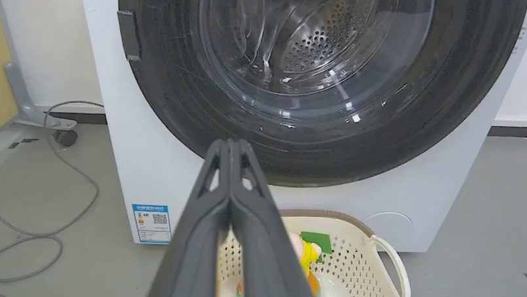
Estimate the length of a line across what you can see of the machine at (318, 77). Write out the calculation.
True span ≈ 60.5 cm
Edge pixels: (99, 77), (512, 77)
Apparent span = 512 - 99 = 413 px
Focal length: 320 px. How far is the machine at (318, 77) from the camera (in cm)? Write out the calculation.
Depth = focal length * true span / apparent span = 320 * 60.5 / 413 = 46.9 cm
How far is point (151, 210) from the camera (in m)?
0.615
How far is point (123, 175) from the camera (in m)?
0.571
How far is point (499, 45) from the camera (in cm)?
38.5
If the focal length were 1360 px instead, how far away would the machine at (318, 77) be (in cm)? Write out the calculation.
Depth = focal length * true span / apparent span = 1360 * 60.5 / 413 = 199.2 cm
